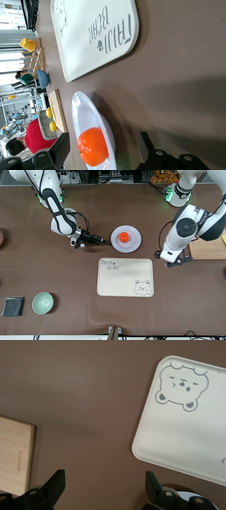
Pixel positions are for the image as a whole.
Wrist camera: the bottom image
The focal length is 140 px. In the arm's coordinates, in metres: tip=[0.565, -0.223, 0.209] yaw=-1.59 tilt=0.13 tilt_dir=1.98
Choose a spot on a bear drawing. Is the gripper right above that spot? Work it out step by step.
Bear drawing: at (179, 393)
Going straight down, the gripper lands at: (119, 437)
Error right in the picture ≈ 0.149 m
Error up in the picture ≈ 0.114 m
Picture right, in the arm's axes = (cos(yaw), sin(yaw)) = (cos(-1.59), sin(-1.59)) = (-0.019, -1.000)
Picture up, in the arm's axes = (-sin(yaw), cos(yaw)) = (1.000, -0.019)
Move = error right · picture right + error up · picture up = 0.149 · (-0.019, -1.000) + 0.114 · (1.000, -0.019) = (0.111, -0.151) m
Target = tip + move = (0.565, -0.223) + (0.111, -0.151) = (0.676, -0.374) m
Length of the move = √(0.111² + (-0.151)²) = 0.187 m
Lined up (within 0.02 m)? 0.187 ≥ 0.02, so no
